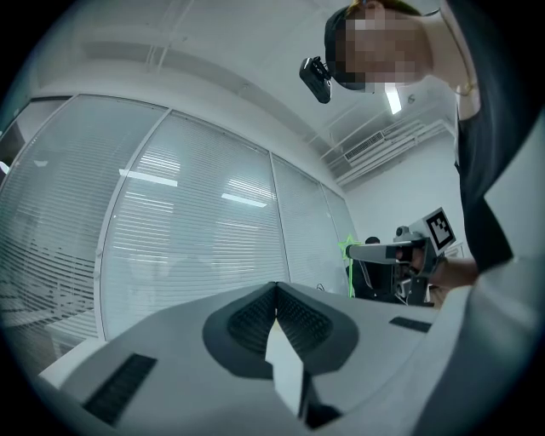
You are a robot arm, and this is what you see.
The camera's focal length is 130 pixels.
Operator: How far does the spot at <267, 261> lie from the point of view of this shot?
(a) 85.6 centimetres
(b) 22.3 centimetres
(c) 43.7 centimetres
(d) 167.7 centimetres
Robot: a
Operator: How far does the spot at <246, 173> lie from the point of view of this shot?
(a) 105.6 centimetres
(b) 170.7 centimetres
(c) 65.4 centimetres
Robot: a
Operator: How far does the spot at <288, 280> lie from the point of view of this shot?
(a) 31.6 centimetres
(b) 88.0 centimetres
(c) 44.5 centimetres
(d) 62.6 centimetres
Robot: b
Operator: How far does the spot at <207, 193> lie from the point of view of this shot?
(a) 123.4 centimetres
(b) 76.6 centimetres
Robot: b
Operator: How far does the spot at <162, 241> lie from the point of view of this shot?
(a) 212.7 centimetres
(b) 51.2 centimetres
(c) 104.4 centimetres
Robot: b
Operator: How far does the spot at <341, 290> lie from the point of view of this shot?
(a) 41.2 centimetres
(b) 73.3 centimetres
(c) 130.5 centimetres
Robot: c
